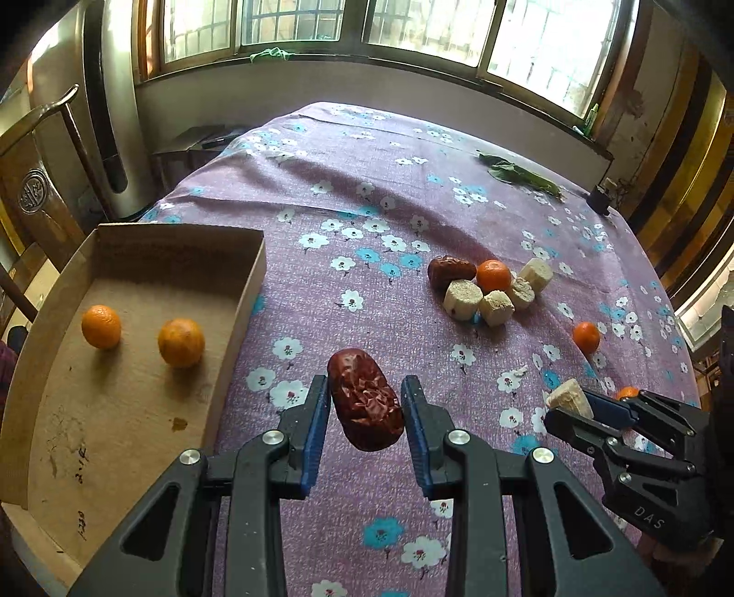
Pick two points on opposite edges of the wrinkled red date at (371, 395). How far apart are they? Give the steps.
True size ≈ 2.4 cm
Endpoints: (335, 410), (391, 388)
Size in pixels = sqrt((391 - 335)^2 + (410 - 388)^2) = 60 px
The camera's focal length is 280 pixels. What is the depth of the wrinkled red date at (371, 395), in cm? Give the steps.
Distance = focal length * true size / size in pixels = 280 * 2.4 / 60 = 11.2 cm
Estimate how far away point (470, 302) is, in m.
0.22
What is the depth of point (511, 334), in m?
0.23
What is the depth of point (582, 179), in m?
1.01
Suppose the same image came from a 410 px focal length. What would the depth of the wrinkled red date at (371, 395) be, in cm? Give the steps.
Distance = focal length * true size / size in pixels = 410 * 2.4 / 60 = 16.4 cm
